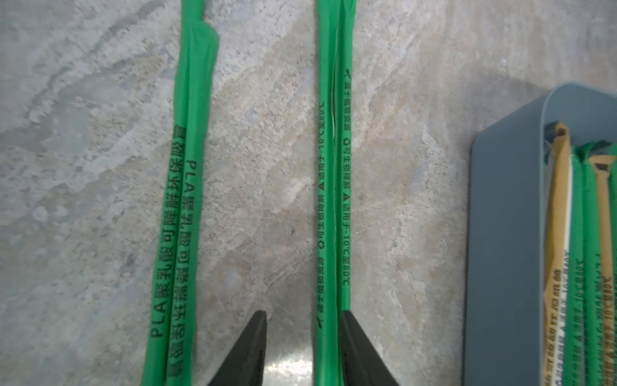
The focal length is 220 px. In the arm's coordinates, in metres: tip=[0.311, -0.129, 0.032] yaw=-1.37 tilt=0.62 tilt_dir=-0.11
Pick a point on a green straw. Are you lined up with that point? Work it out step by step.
Green straw: pixel (326, 328)
Where the gripper would land if lowered straight down: (298, 303)
Offset right in the image ≈ 0.014 m
Offset up in the image ≈ -0.011 m
Image right, in the arm's axes = (cos(yaw), sin(yaw)) = (cos(-1.37), sin(-1.37)) = (0.199, -0.980)
Image up, in the arm's axes = (-sin(yaw), cos(yaw)) = (0.980, 0.199)
Move = offset right * image right + offset up * image up = 0.014 * (0.199, -0.980) + (-0.011) * (0.980, 0.199) = (-0.008, -0.016) m
Goal = tip + move = (0.311, -0.129) + (-0.008, -0.016) = (0.303, -0.145) m
Distance to move = sqrt((-0.008)^2 + (-0.016)^2) = 0.018 m
Lined up (within 0.02 m)? 0.018 < 0.02, so yes
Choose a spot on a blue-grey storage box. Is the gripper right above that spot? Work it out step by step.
Blue-grey storage box: pixel (504, 315)
Where the gripper would land if lowered straight down: (298, 303)
Offset right in the image ≈ 0.106 m
Offset up in the image ≈ -0.006 m
Image right, in the arm's axes = (cos(yaw), sin(yaw)) = (cos(-1.37), sin(-1.37)) = (0.199, -0.980)
Image up, in the arm's axes = (-sin(yaw), cos(yaw)) = (0.980, 0.199)
Move = offset right * image right + offset up * image up = 0.106 * (0.199, -0.980) + (-0.006) * (0.980, 0.199) = (0.015, -0.105) m
Goal = tip + move = (0.311, -0.129) + (0.015, -0.105) = (0.326, -0.234) m
Distance to move = sqrt(0.015^2 + (-0.105)^2) = 0.106 m
Lined up (within 0.02 m)? 0.106 >= 0.02, so no
